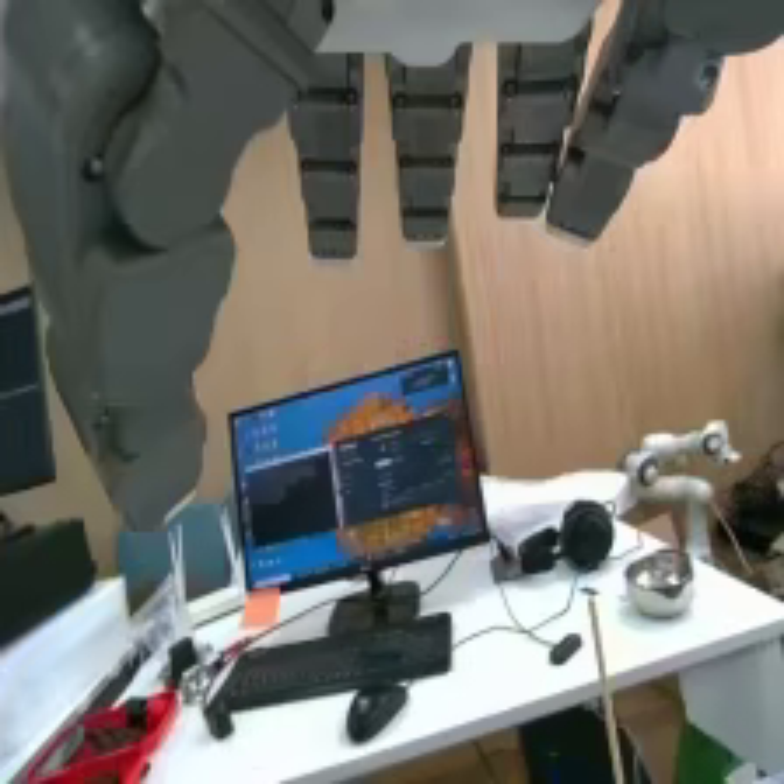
Out of the keyboard and the monitor at (369, 474), the one further from the camera is the monitor.
At its longest, the monitor at (369, 474) measures roughly 20.7 inches.
The metal bowl has a depth from the camera of 30.7 inches.
